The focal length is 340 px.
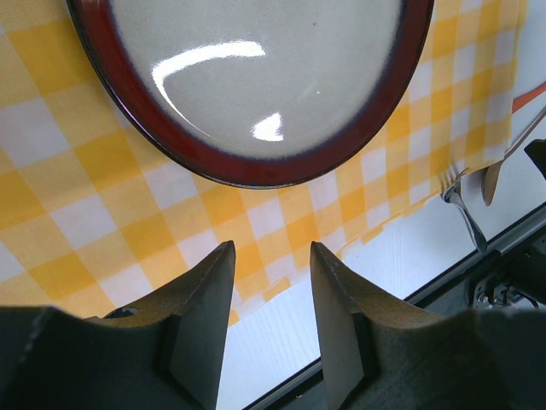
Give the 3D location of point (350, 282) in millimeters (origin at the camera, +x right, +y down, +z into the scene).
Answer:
(22, 21, 97)

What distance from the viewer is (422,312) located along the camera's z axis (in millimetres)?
74

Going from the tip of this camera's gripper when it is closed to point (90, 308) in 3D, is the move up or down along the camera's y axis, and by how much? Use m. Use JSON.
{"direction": "down", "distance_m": 0.042}

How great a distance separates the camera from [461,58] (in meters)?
0.27

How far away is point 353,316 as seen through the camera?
0.07 meters

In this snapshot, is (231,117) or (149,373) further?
(231,117)

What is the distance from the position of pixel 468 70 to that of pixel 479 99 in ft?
0.12

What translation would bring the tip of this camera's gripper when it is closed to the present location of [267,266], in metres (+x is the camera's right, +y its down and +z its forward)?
(-0.004, 0.025, 0.105)

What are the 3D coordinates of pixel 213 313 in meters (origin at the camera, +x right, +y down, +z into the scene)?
(-0.019, 0.032, 0.103)

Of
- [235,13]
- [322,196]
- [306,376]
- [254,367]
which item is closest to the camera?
[235,13]

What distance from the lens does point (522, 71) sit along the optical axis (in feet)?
1.03

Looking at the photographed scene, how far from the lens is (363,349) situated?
63 millimetres

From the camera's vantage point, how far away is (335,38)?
0.20 m

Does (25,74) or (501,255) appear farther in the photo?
(501,255)

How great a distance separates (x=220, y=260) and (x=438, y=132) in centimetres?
24.9

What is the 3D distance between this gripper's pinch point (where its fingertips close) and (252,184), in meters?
0.06

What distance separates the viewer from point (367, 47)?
21.1cm

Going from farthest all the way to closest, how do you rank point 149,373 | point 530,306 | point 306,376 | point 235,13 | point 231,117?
point 530,306
point 306,376
point 231,117
point 235,13
point 149,373

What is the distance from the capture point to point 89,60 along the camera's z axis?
0.450 ft

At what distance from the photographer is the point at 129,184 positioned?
18.3 centimetres

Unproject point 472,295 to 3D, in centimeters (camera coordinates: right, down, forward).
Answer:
(27.0, 11.7, 45.5)

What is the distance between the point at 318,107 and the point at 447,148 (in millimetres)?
158

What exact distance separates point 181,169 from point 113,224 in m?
0.05

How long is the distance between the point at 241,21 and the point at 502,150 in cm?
30.4

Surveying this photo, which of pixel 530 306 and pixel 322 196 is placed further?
pixel 530 306

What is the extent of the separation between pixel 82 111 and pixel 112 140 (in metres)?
0.02

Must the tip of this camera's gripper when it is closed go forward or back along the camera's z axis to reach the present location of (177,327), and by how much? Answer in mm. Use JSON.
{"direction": "back", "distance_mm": 82}
